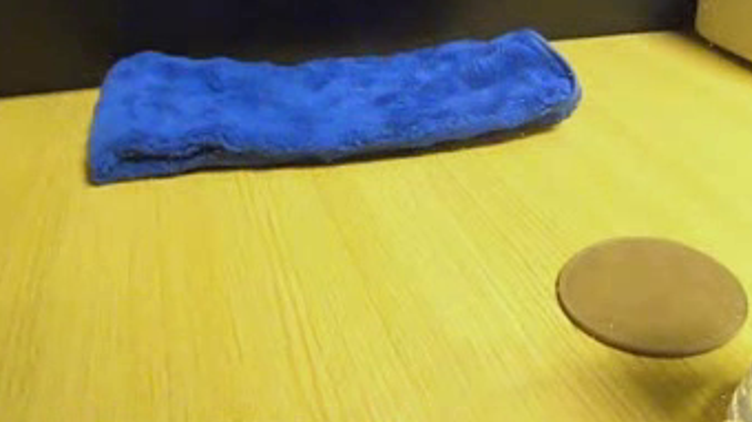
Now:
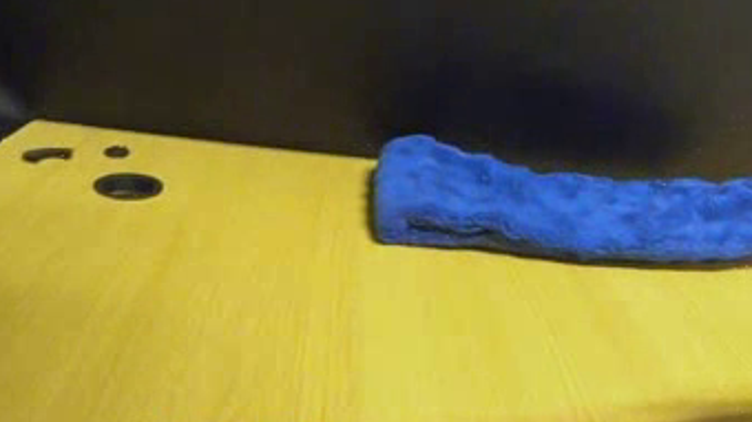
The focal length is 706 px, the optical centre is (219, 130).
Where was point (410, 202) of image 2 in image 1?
[118, 132]
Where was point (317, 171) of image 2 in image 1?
[42, 115]
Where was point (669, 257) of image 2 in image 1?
[431, 139]
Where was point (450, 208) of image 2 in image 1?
[160, 131]
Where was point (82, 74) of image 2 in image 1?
out of view
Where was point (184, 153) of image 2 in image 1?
out of view
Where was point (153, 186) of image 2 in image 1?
out of view
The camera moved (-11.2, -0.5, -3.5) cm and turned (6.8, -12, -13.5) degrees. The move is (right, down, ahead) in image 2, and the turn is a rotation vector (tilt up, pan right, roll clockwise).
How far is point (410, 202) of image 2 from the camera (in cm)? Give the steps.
Same point in image 1: (118, 132)
Lens distortion: too large to triangulate
Estimated depth ≈ 51.5 cm
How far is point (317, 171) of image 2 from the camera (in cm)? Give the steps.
Same point in image 1: (42, 115)
Lens distortion: small
Corrected for the turn = (42, 115) rotated by (-6.8, 12, 13.5) degrees = (190, 175)
Parallax in x = 190 - 317 = -127 px
Pixels from centre = 190 - 219 = -29 px
Depth = (focal length * move right - pixels from centre * move ahead) / parallax = (706 * (-11.2) - (-29) * (-3.5)) / (-127) = (-7907.2 - 101.5) / (-127) = -8008.7 / (-127) = 63.1 cm
